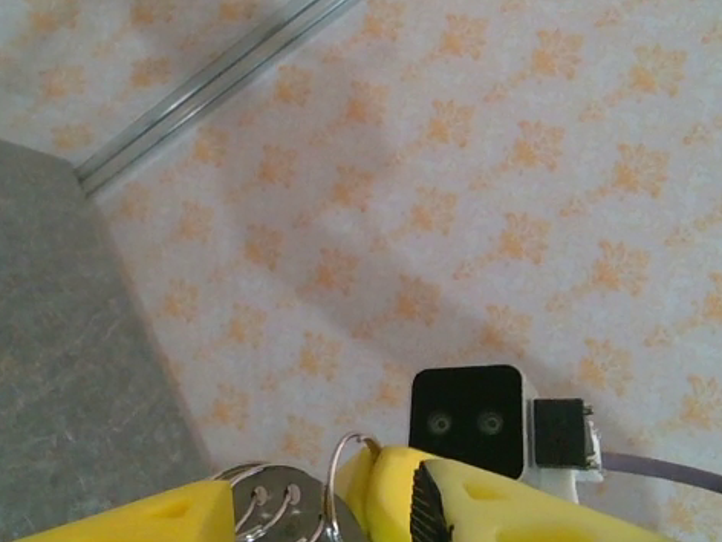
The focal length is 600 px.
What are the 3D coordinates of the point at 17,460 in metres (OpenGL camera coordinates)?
(-0.259, -0.143, -0.433)

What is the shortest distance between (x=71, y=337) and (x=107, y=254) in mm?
154

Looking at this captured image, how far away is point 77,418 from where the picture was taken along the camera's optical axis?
0.509 meters

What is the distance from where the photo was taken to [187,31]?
626 mm

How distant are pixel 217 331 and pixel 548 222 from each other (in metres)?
0.382

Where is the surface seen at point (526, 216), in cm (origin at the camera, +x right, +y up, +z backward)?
(16.4, 5.4, -60.9)

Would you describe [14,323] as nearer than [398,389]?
Yes

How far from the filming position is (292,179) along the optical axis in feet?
2.240

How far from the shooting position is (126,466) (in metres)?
0.532

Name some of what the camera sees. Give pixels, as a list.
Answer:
- keyring [280,513]

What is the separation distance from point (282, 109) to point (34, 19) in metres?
0.271

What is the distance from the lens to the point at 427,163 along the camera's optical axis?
25.23 inches

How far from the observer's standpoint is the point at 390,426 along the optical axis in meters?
0.632

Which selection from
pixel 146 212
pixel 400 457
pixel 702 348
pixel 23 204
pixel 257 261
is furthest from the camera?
pixel 146 212

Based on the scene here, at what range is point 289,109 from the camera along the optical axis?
2.263 feet

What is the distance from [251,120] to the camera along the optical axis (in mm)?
703

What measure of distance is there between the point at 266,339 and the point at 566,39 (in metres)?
0.442

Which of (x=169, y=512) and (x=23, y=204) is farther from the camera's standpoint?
(x=23, y=204)
